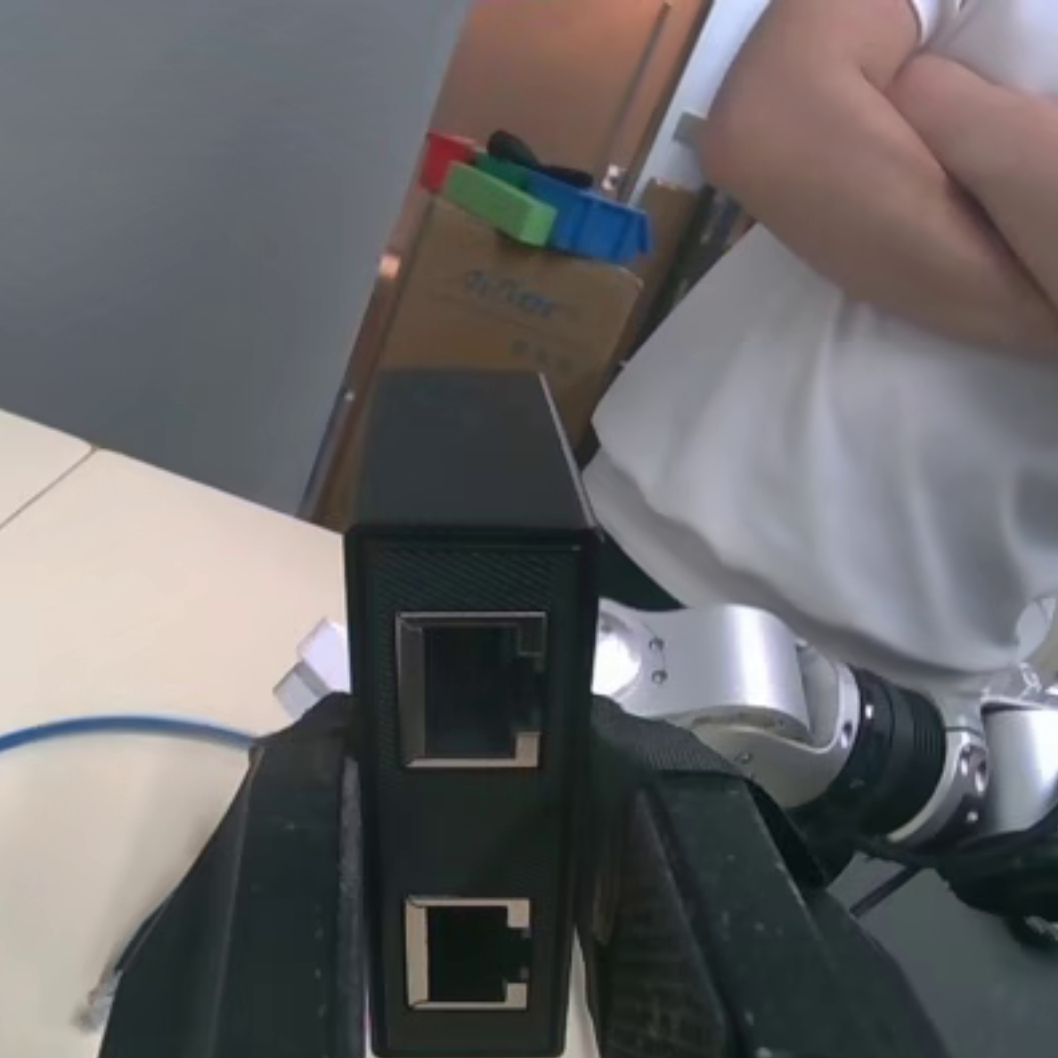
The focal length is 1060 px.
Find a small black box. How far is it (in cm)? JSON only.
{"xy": [471, 546], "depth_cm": 7.8}
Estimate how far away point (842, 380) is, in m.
0.662
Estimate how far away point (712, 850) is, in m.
0.068
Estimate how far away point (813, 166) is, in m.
0.582
